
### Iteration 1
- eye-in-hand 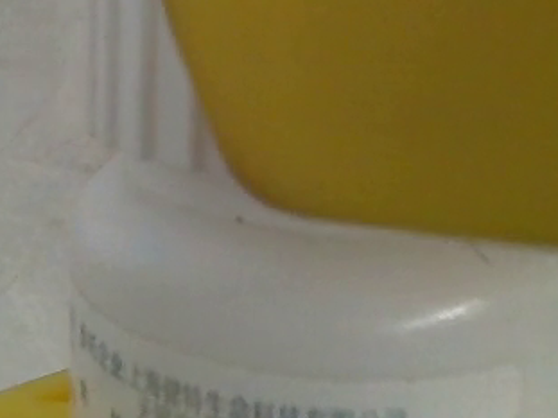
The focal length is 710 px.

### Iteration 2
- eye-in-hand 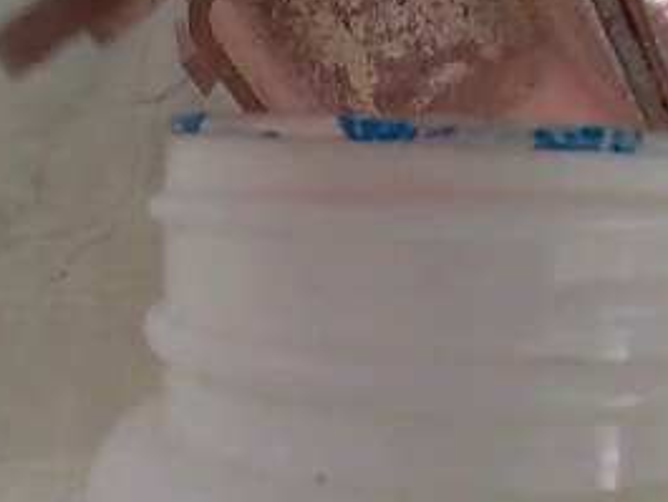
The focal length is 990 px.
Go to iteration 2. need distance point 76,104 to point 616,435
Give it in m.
Just about 0.057 m.
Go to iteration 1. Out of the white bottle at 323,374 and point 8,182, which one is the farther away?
Point 8,182 is further.
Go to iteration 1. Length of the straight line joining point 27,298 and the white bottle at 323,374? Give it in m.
Estimated: 0.270 m.
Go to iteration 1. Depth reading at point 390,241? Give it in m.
Point 390,241 sits about 0.054 m away.
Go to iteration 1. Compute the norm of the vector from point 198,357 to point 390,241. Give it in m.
It's about 0.017 m.
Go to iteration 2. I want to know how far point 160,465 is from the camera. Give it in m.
Depth: 0.062 m.
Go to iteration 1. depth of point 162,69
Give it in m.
0.055 m or so.
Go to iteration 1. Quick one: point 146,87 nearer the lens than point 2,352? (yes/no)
Yes.
